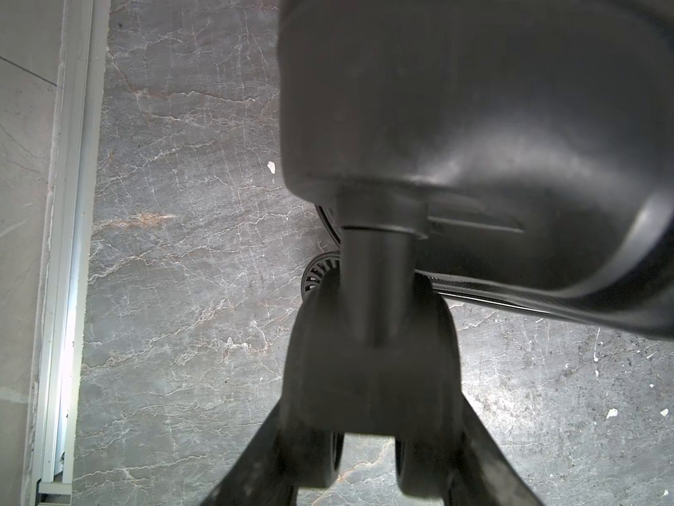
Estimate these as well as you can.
[INFO] end effector to the aluminium rail near column 60, row 262 axial: 16.4 centimeters
[INFO] side shift to align with the aluminium rail near column 60, row 262: 28.7 centimeters to the left
